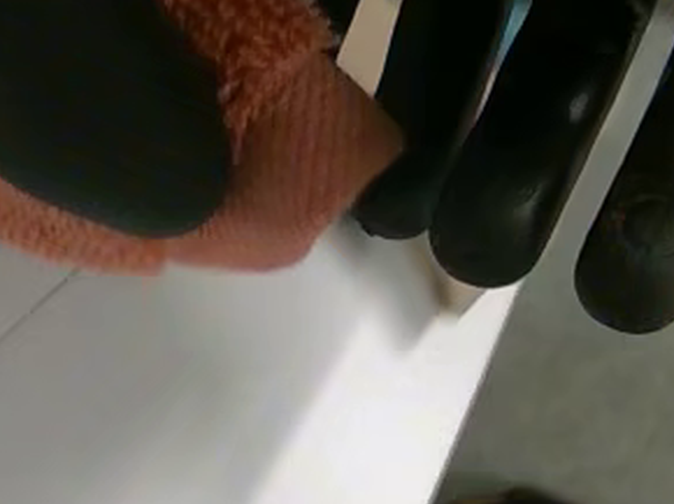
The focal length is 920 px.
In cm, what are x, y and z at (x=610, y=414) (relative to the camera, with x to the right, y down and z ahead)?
(27.5, 16.4, 90.8)

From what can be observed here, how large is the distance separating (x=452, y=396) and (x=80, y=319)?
148 mm

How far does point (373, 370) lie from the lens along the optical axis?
291 millimetres

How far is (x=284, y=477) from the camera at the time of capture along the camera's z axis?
0.25 m

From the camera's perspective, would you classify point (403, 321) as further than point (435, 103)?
Yes

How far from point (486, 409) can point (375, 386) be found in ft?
2.32

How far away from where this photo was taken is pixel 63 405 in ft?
0.68

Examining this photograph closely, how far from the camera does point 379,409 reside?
288 millimetres

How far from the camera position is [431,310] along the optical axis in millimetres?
324

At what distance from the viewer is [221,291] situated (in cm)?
25.4

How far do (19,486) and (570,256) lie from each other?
2.278 ft

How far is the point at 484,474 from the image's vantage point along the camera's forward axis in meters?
1.02

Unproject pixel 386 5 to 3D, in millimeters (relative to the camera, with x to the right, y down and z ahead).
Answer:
(15, -72, 273)

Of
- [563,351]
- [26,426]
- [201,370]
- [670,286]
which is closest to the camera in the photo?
[670,286]

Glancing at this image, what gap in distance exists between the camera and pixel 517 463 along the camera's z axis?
3.258 feet

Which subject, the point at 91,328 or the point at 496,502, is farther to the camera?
the point at 496,502

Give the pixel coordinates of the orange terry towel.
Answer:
(284,131)

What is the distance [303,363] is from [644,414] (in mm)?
710
